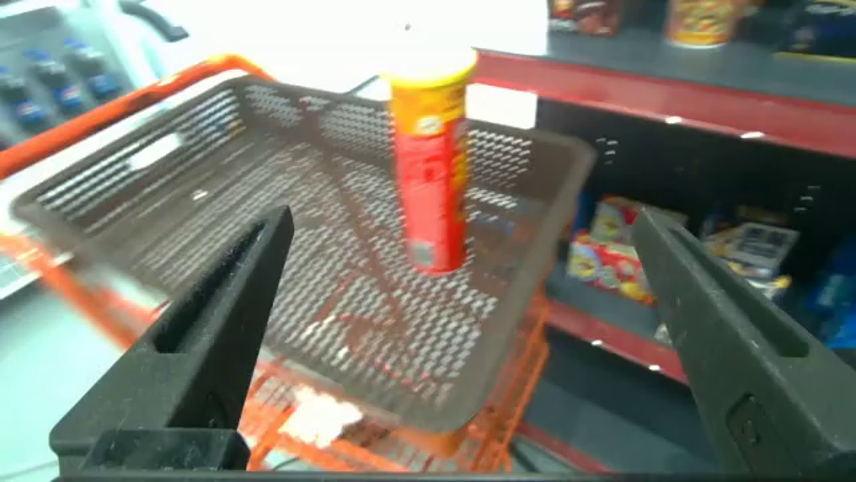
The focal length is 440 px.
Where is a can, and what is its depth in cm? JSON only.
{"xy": [434, 159], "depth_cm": 33.1}
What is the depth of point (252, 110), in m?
0.625
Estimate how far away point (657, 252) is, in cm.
11.5
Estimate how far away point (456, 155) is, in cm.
33.7
